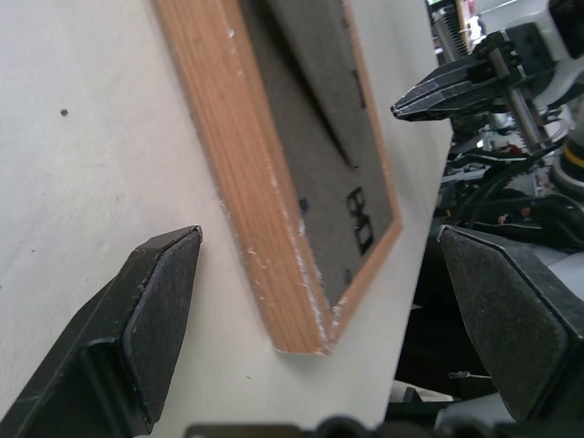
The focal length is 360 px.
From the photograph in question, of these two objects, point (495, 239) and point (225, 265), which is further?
point (225, 265)

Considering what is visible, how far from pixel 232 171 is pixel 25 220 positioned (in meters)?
0.055

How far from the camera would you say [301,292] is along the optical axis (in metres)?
0.112

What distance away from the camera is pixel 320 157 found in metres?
0.133

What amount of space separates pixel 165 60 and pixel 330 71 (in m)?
0.070

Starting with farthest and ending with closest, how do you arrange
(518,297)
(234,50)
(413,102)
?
1. (413,102)
2. (234,50)
3. (518,297)

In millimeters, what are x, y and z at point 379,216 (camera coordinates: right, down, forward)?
(45, -2, 186)

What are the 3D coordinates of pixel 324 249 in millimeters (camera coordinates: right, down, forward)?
(11, 10, 123)

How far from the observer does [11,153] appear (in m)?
0.074

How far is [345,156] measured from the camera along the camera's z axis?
15.6cm

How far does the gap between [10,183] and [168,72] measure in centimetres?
5.5

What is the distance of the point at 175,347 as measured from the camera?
8.1cm

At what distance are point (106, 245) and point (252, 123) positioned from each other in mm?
51

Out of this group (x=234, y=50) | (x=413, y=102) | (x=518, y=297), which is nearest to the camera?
(x=518, y=297)

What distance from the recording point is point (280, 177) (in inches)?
4.22

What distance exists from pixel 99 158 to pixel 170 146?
2.1 centimetres

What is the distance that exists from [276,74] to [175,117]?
0.034 meters

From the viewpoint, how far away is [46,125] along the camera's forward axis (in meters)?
0.080

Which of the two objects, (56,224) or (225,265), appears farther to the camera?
(225,265)

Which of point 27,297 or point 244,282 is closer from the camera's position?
point 27,297

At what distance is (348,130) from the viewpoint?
0.163 m

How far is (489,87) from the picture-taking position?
203 mm

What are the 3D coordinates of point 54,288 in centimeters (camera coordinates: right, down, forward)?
(-5.3, 1.5, 7.9)
